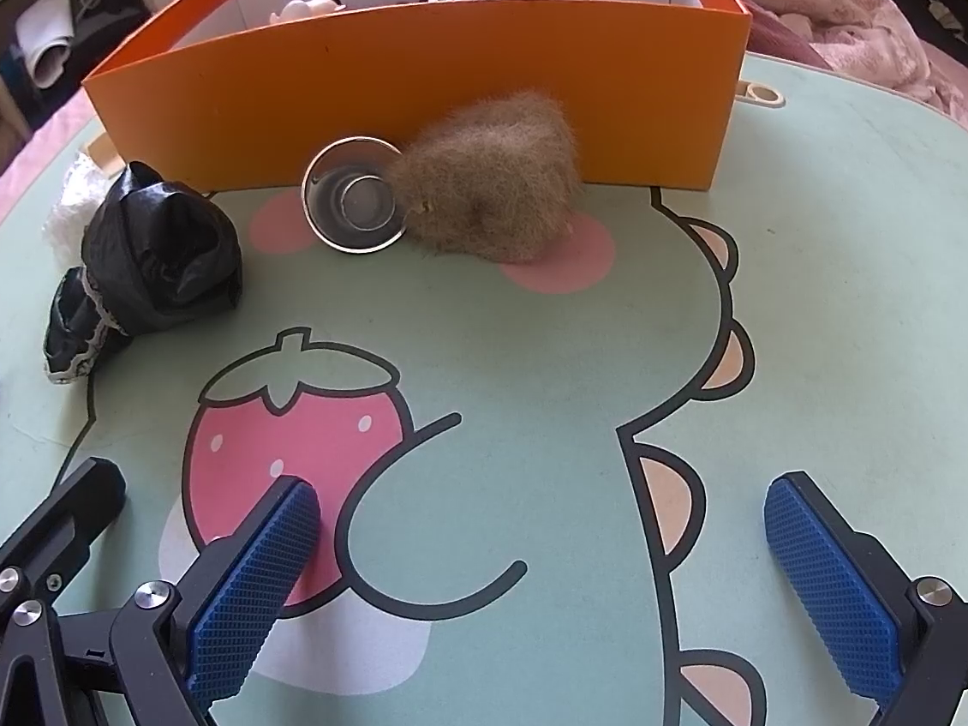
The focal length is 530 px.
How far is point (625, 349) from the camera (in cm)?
14.5
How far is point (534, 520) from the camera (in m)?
0.12
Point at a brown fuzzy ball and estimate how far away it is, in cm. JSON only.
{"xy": [487, 184], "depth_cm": 14.6}
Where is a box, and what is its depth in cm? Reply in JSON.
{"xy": [625, 26], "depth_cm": 13.2}
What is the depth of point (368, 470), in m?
0.13
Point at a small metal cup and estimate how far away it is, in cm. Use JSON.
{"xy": [344, 192], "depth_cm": 16.7}
